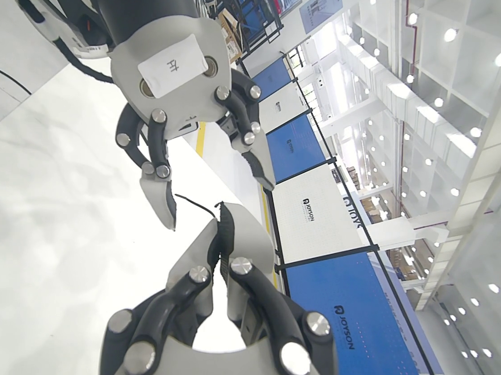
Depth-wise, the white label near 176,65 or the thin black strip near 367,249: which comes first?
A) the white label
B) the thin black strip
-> A)
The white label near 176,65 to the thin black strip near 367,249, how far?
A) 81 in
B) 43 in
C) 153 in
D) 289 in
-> A)
